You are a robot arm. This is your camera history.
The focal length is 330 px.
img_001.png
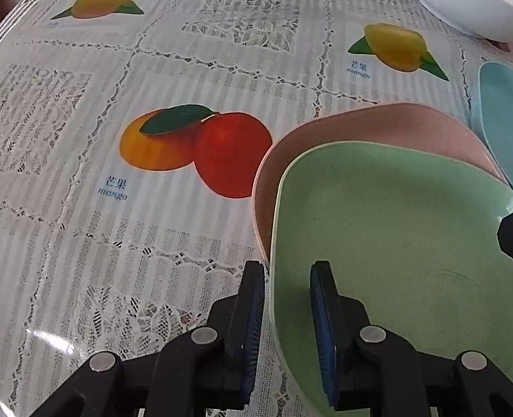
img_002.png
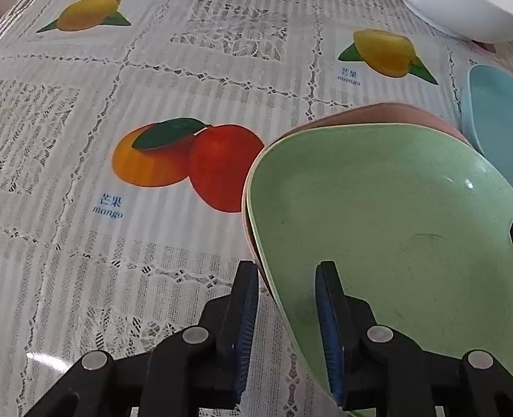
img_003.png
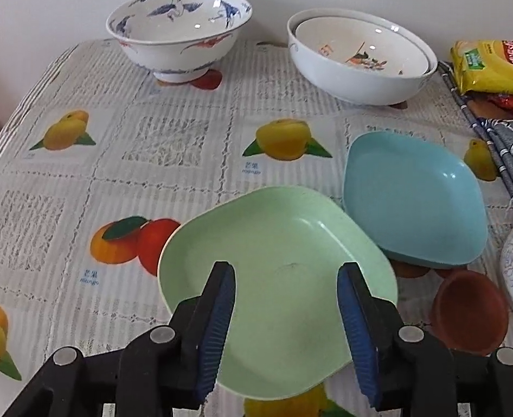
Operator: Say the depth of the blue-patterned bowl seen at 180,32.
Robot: 41.7 cm
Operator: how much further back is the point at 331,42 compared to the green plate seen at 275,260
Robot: 17.9 cm
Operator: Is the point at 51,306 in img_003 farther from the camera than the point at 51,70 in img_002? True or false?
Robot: True
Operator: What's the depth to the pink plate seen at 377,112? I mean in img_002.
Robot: 16.8 cm
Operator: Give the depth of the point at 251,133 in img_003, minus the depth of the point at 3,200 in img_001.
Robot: 18.4 cm
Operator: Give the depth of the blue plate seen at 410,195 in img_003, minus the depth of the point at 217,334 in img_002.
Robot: 21.6 cm
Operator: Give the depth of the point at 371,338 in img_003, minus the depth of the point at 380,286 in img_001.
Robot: -6.0 cm
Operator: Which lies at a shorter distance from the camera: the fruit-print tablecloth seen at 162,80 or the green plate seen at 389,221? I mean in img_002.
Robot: The green plate
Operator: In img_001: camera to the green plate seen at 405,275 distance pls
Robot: 14.1 cm
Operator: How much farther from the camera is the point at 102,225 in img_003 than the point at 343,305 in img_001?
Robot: 17.2 cm
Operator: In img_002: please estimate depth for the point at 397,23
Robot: 25.6 cm
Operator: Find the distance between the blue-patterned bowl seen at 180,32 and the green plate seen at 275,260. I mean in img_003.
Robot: 35.5 cm
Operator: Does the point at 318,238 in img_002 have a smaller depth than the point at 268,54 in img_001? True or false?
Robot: True
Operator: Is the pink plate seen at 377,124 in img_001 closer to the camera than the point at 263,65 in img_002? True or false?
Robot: True
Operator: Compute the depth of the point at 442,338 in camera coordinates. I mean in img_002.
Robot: 12.8 cm
